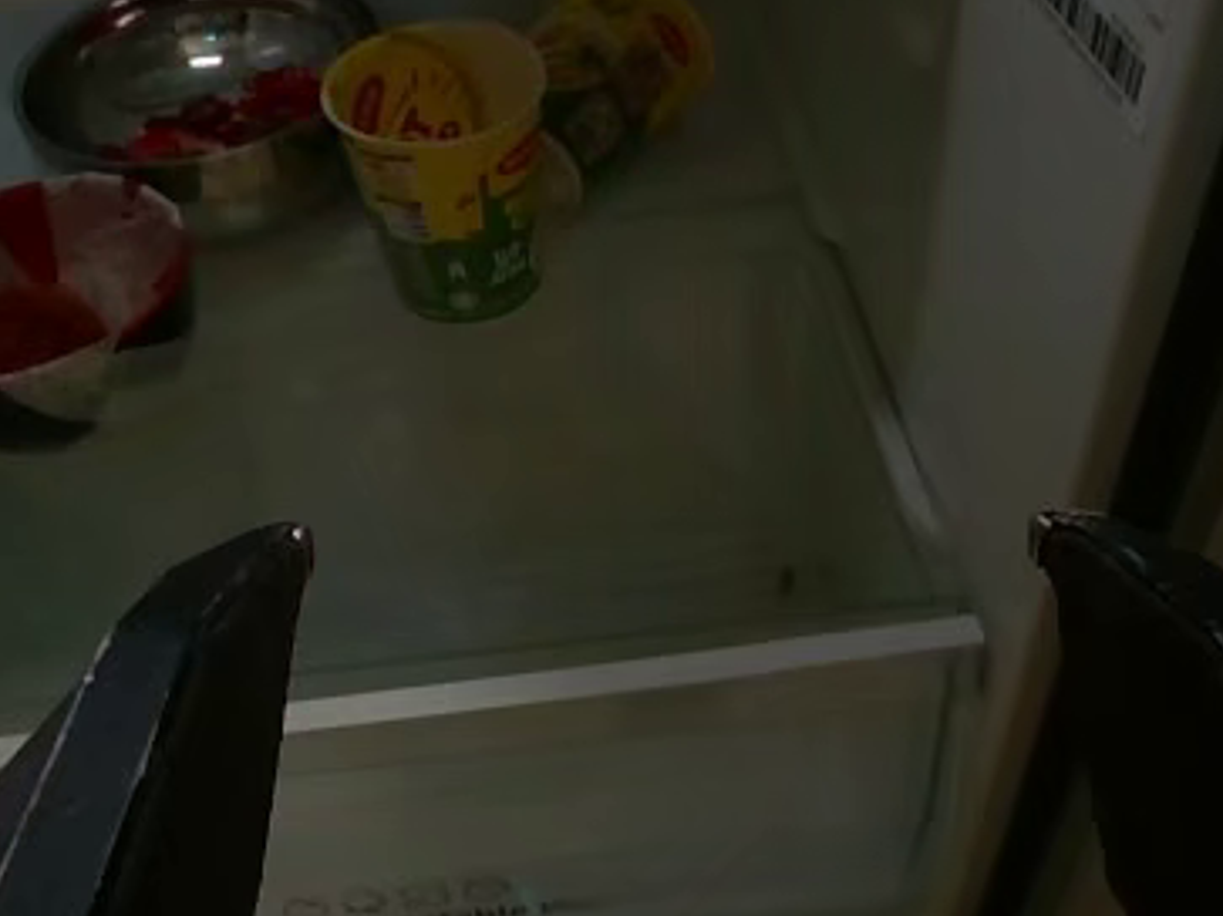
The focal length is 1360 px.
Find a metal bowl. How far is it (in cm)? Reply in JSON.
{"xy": [143, 52], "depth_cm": 64.1}
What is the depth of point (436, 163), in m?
0.50
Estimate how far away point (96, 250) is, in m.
0.56
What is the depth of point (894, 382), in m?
0.51
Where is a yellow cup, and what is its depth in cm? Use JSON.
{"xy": [453, 203], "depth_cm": 51.5}
